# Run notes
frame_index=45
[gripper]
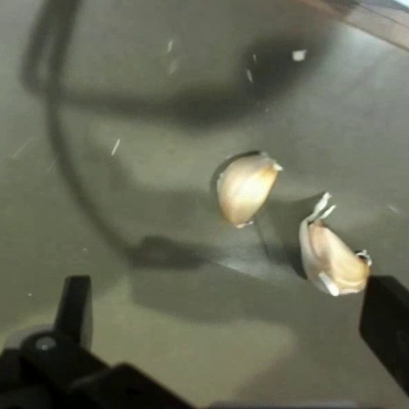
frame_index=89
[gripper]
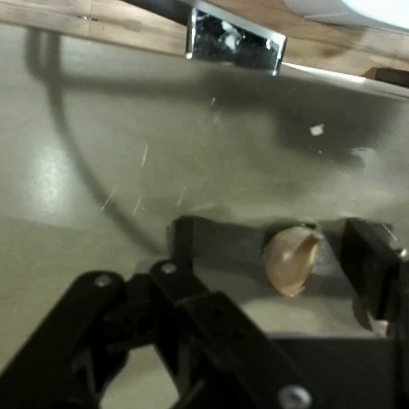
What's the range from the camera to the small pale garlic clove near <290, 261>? Roughly 16.1 cm.
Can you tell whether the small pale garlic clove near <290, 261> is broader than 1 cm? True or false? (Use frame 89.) True.
